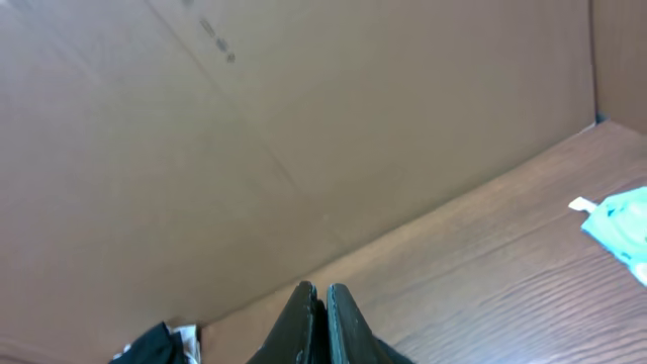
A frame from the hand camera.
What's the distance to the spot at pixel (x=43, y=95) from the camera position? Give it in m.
0.514

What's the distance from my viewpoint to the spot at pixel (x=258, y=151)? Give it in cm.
65.0

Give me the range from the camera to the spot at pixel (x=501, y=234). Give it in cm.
67.3

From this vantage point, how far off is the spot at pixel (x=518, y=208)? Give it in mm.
693

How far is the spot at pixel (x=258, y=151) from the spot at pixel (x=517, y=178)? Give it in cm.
58.5

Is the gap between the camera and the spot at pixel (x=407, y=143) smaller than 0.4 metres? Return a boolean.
False

